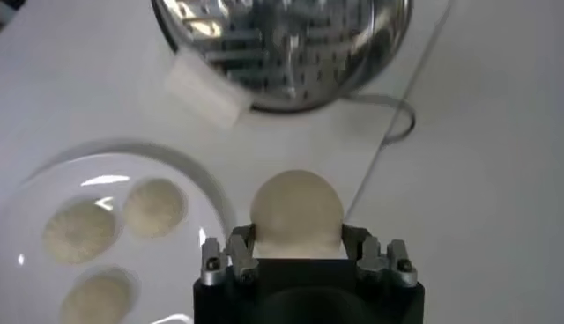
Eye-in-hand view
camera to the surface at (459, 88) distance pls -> 17.2in
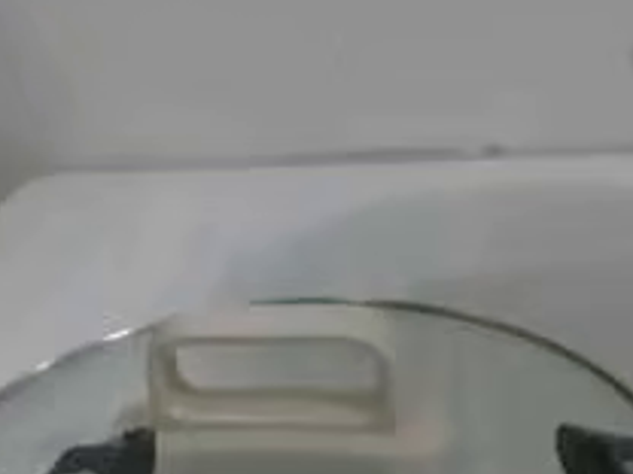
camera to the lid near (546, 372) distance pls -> 16.7in
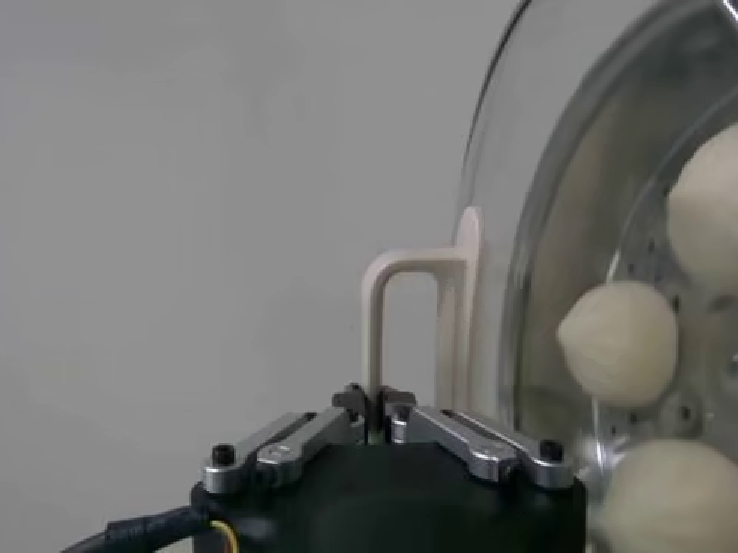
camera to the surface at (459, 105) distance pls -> 20.1in
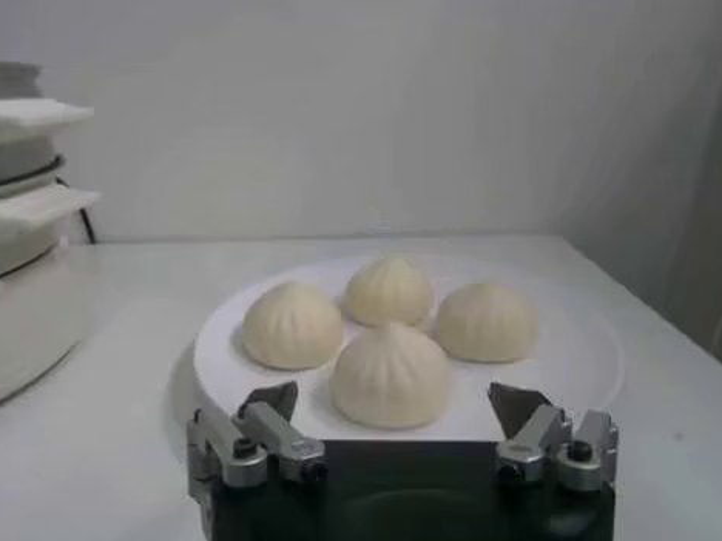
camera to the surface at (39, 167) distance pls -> 14.6in
